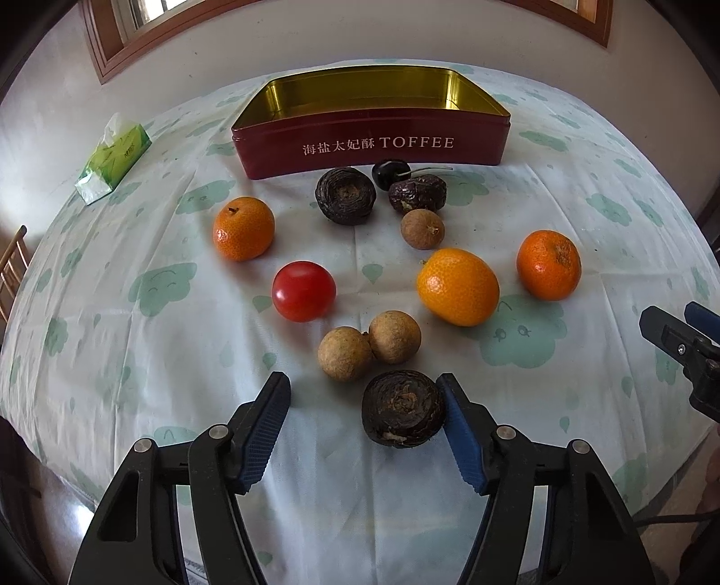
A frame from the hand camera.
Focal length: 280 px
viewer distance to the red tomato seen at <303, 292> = 12.6 cm.
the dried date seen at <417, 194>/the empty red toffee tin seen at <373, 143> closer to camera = The dried date.
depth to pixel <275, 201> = 19.2 cm.
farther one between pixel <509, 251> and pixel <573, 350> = Pixel <509, 251>.
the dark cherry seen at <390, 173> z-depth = 17.4 cm.
